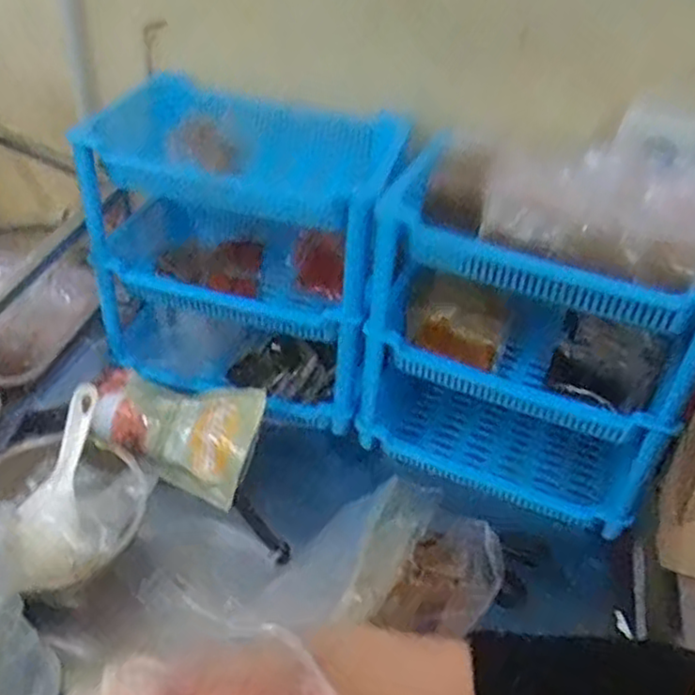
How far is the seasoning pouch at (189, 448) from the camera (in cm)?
79.6
